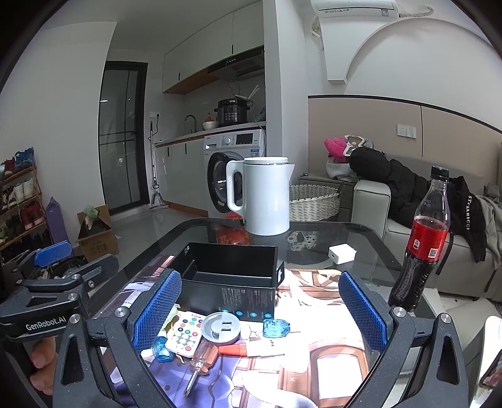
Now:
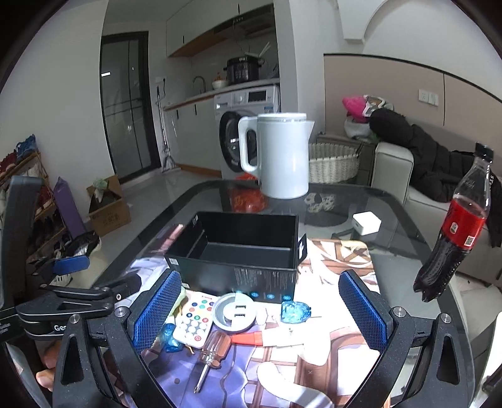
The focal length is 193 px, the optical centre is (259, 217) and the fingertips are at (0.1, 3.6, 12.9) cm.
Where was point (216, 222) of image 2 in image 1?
[205, 253]
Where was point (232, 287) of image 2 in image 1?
[219, 306]
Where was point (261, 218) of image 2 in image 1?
[245, 249]
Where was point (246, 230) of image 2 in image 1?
[231, 259]
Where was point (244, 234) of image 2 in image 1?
[230, 262]
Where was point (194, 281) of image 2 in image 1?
[185, 302]
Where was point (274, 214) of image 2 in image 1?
[256, 246]
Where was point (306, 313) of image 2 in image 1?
[286, 328]
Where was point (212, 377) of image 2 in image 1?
[201, 384]
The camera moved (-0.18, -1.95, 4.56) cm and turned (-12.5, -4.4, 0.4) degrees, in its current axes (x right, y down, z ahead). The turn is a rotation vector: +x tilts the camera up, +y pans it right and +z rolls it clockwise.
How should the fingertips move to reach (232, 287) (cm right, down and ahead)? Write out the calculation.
Same point in image 1: (219, 306)
Lens distortion: too large to triangulate
Depth by eye: about 24.0 cm
Right of the camera: about -3.6 cm
Down from the camera: about 9.1 cm
Offset = (right, down, depth) - fingertips = (-3.6, 9.1, 24.0) - (0.1, 3.6, 12.9) = (-3.7, 5.5, 11.1) cm
Between the fingers? no
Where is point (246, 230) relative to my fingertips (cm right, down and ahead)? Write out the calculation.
Same point in image 1: (231, 259)
Lens distortion: too large to triangulate
Depth by eye: about 32.8 cm
Right of the camera = (x - centre x) * depth / focal length = (246 - 259) * 32.8 / 193 = -2.2 cm
Down from the camera = (y - centre y) * depth / focal length = (230 - 217) * 32.8 / 193 = 2.2 cm
Offset = (right, down, depth) - fingertips = (-2.2, 2.2, 32.8) - (0.1, 3.6, 12.9) = (-2.3, -1.4, 19.9) cm
Between the fingers? no
